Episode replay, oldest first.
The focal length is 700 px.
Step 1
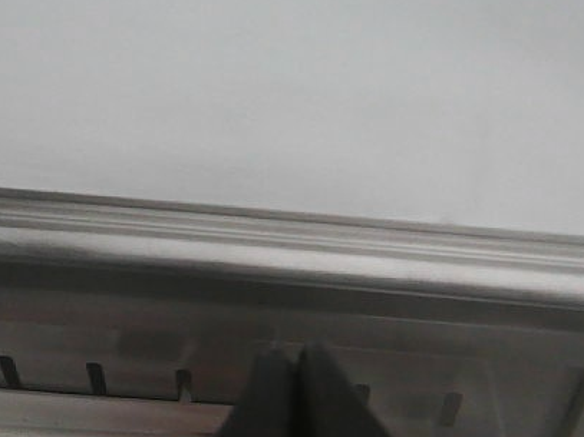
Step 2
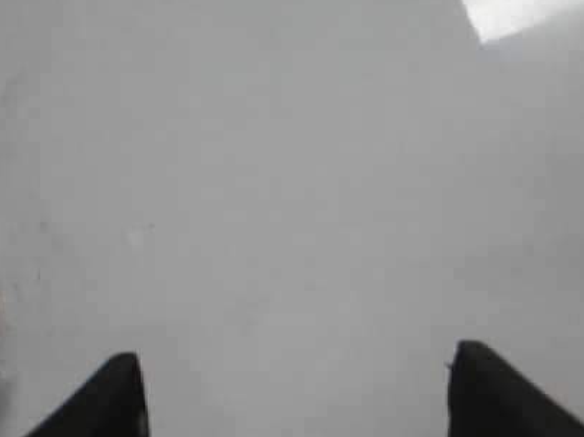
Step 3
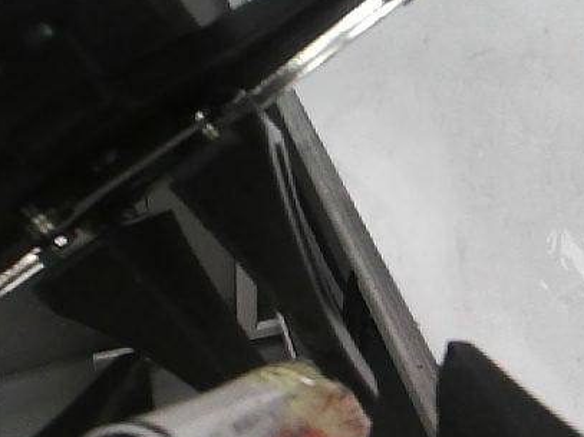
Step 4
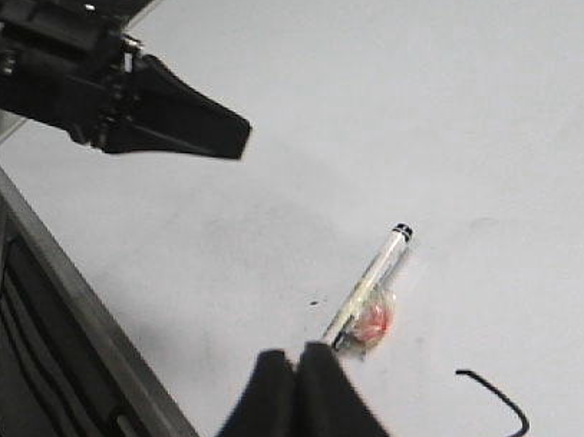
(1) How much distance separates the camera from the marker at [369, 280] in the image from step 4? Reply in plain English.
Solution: Measured from the camera, the marker at [369, 280] in the image from step 4 is 19.4 inches away.
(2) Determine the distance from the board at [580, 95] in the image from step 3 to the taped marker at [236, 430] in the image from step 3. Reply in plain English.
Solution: The board at [580, 95] in the image from step 3 and the taped marker at [236, 430] in the image from step 3 sit about 13.4 inches from each other.
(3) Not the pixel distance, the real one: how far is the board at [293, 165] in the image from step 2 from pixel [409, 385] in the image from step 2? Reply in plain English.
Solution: From the board at [293, 165] in the image from step 2 to pixel [409, 385] in the image from step 2 it is 4.8 inches.
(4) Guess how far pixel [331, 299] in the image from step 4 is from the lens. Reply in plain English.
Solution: Relative to the camera, pixel [331, 299] in the image from step 4 sits at a depth of 20.7 inches.
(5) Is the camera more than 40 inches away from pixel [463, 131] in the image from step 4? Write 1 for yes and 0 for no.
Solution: 0
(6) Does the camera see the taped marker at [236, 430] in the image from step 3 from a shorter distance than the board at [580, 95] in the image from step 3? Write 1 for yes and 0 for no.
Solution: 1
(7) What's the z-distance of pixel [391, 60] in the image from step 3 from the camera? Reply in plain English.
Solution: Measured from the camera, pixel [391, 60] in the image from step 3 is 19.6 inches away.
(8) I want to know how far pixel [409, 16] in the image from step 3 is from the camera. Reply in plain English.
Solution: The depth of pixel [409, 16] in the image from step 3 is 19.8 inches.
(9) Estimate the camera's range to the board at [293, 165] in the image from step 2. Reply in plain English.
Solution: The board at [293, 165] in the image from step 2 sits 14.1 inches from the camera.
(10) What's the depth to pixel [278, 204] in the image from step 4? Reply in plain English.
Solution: Along the camera's viewing axis, pixel [278, 204] in the image from step 4 is 24.2 inches out.
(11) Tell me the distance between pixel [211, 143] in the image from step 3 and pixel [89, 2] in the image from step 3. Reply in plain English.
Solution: As the crow flies, pixel [211, 143] in the image from step 3 to pixel [89, 2] in the image from step 3 is 1.4 inches.
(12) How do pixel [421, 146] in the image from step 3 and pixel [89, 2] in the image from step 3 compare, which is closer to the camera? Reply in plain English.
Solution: Depth-wise, of pixel [421, 146] in the image from step 3 and pixel [89, 2] in the image from step 3, the nearer is pixel [89, 2] in the image from step 3.
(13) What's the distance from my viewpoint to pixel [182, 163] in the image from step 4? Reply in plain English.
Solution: Pixel [182, 163] in the image from step 4 lies at roughly 28.3 inches from the camera.
